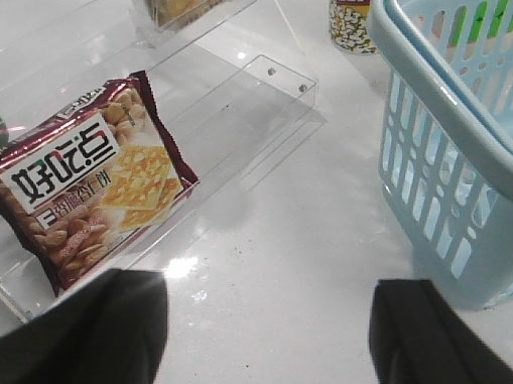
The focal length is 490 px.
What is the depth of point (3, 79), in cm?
57.8
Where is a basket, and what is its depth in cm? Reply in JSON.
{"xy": [488, 161], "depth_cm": 25.5}
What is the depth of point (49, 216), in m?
0.353
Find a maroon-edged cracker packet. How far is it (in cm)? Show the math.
Position in the image: (100, 173)
Endpoints: (14, 231), (163, 127)
Span in pixels = √((163 − 14)² + (231 − 127)²) = 182 px
Real span ≈ 13.7 cm
Distance = focal length × real span ÷ span in pixels = 490 × 13.7 ÷ 182 = 36.9 cm
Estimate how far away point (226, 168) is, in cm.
49.2
